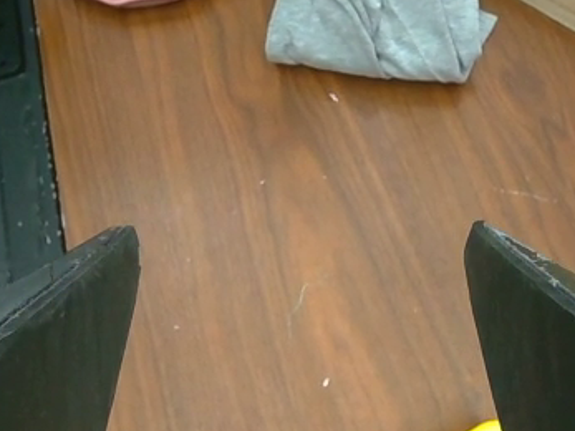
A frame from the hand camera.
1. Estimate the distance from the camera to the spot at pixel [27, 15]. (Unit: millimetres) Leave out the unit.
567
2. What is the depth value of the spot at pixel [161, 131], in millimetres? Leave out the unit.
518
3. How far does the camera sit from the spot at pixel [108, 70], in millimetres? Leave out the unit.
542
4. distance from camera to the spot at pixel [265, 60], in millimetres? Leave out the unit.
527
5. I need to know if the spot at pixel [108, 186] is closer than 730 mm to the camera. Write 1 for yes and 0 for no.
1
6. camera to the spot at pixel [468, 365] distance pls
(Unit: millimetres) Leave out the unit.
438
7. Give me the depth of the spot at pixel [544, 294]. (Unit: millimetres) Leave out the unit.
101
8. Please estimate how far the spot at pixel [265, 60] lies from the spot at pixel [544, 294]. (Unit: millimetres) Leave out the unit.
452
